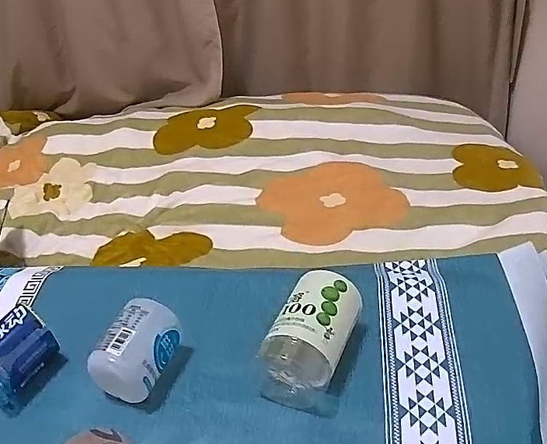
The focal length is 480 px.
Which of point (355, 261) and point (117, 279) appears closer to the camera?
point (117, 279)

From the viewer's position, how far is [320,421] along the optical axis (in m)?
0.35

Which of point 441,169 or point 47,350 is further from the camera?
point 441,169

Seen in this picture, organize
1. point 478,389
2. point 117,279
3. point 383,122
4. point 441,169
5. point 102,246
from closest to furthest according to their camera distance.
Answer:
point 478,389 < point 117,279 < point 102,246 < point 441,169 < point 383,122

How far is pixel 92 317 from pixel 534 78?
4.749 feet

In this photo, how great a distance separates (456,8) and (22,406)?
1.59 metres

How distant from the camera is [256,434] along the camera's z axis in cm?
34.1

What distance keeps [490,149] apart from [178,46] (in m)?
0.90

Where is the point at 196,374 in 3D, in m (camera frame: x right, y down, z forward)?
(-0.068, 0.129, 0.393)

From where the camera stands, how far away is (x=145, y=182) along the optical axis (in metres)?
1.04

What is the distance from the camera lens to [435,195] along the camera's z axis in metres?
0.90

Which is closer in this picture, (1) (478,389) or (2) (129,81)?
(1) (478,389)

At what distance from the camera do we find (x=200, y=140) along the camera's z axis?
1.15 metres

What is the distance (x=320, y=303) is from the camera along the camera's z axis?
37.1 cm

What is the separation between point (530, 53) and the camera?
1.34 meters

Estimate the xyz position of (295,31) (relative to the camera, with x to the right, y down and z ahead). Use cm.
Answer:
(5.8, -61.6, 144.0)

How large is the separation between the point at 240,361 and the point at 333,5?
4.220ft

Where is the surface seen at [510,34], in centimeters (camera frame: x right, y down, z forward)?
(77.5, -69.0, 140.8)

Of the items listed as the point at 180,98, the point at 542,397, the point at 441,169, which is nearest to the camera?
the point at 542,397

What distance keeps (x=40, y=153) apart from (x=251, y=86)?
26.88 inches

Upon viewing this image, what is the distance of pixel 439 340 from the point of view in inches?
15.91

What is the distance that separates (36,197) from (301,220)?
65.5 centimetres

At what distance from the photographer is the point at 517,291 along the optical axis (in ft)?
1.45
